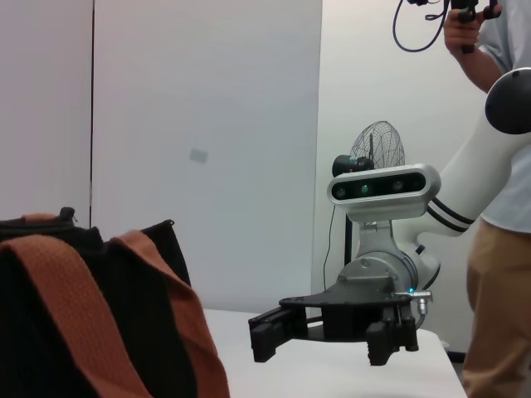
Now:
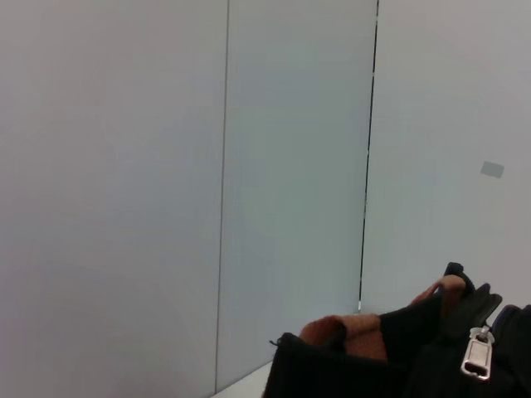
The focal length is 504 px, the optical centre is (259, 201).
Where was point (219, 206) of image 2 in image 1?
out of view
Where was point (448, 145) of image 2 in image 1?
[162, 135]
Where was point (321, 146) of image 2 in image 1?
[25, 129]
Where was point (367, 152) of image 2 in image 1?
[91, 142]
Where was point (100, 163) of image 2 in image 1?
out of view
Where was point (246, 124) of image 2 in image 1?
out of view
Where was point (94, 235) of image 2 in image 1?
out of view
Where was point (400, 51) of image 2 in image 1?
[116, 45]
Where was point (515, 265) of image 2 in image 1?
[220, 239]
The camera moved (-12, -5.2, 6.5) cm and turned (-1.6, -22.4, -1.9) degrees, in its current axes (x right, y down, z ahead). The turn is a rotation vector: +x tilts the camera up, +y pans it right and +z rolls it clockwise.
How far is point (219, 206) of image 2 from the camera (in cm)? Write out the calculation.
Match in image 1: out of view, so can't triangulate
Depth by eye: about 55.7 cm
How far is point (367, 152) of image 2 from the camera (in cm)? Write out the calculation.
Match in image 1: (91, 142)
Lens distortion: small
Without the rotation = (91, 142) rotated by (1.6, 22.4, 1.9) degrees = (296, 129)
Parallax in x = 296 - 367 = -71 px
Pixels from centre = 296 - 259 = 37 px
Depth = (focal length * move right - pixels from centre * move ahead) / parallax = (504 * (-12) - 37 * 6.5) / (-71) = (-6048 - 240.5) / (-71) = -6288.5 / (-71) = 88.6 cm
